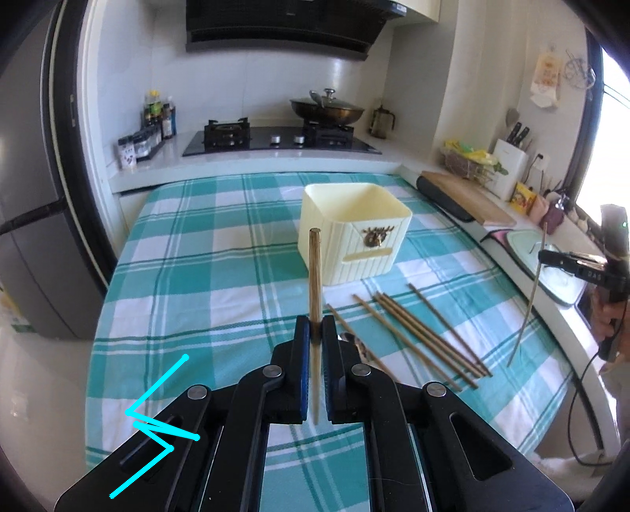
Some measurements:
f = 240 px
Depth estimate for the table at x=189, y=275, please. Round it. 38 centimeters.
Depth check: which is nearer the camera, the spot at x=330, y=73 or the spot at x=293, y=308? The spot at x=293, y=308.
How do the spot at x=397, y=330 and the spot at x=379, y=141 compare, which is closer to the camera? The spot at x=397, y=330.
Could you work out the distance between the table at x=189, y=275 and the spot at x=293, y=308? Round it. 19 centimeters.
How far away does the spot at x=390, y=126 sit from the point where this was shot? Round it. 113 centimeters.
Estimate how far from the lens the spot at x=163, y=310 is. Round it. 32 centimeters.
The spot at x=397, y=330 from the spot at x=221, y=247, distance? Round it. 35 centimeters.
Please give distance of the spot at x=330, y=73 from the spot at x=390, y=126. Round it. 43 centimeters.
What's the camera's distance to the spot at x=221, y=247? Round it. 44 centimeters.
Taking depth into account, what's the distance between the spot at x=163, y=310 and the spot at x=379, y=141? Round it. 120 centimeters.
